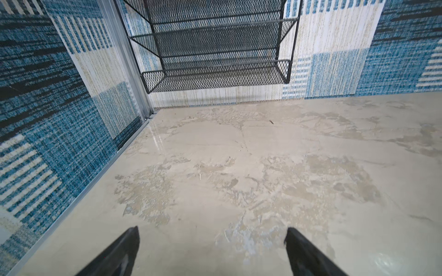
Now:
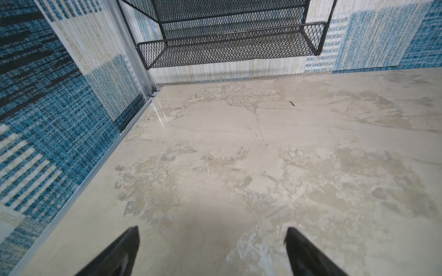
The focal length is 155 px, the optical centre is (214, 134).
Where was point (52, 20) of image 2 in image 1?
[73, 53]
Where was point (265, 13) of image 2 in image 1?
[246, 52]
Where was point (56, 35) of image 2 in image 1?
[74, 64]
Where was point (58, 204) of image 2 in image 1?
[53, 215]
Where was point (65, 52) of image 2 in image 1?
[79, 78]
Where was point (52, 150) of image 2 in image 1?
[56, 161]
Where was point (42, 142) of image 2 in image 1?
[48, 153]
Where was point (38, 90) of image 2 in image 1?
[53, 107]
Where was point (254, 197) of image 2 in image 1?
[240, 195]
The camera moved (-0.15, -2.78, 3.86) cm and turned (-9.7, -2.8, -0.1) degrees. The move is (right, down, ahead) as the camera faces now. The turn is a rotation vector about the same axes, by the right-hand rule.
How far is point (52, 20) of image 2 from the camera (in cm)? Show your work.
In image 1: (73, 53)
Lens distortion: small, but non-square pixels can throw off triangulation
Depth by eye: about 25.0 cm
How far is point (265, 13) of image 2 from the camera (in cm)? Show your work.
In image 1: (246, 52)
Lens distortion: small, but non-square pixels can throw off triangulation
Depth by eye: about 33.2 cm
